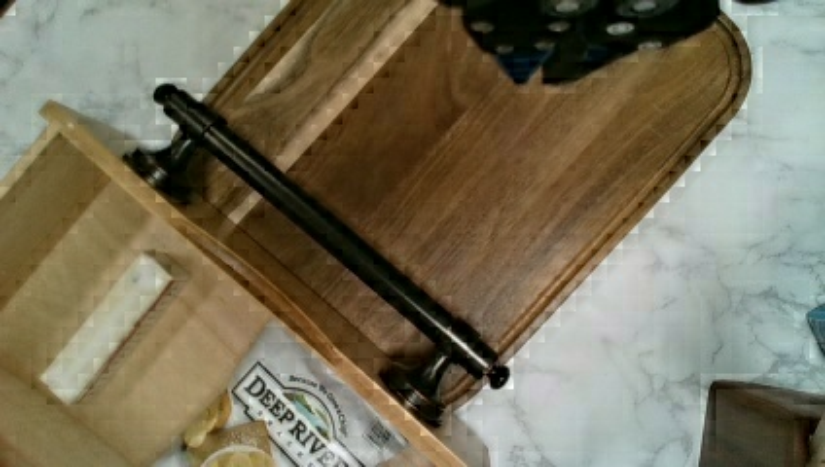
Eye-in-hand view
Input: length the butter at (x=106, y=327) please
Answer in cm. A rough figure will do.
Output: It's about 12 cm long.
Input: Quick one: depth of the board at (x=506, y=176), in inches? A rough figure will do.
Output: Its depth is about 18 in.
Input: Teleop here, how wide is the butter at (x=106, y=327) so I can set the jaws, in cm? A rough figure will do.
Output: Roughly 3 cm.
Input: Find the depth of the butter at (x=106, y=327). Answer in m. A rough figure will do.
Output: About 0.43 m from the camera.
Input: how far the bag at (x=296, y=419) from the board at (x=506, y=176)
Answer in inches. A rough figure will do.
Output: It comes to 9 in.
